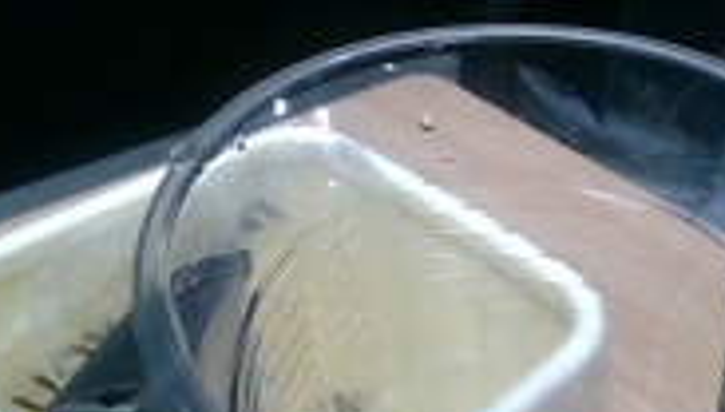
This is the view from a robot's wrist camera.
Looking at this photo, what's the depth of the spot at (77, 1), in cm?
125.7 cm

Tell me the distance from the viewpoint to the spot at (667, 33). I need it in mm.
1440 mm

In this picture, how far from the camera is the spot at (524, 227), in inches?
5.9 in

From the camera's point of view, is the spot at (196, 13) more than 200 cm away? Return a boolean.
false

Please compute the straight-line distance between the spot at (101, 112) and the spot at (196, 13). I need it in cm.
21.0 cm

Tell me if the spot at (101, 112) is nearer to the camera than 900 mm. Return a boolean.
false

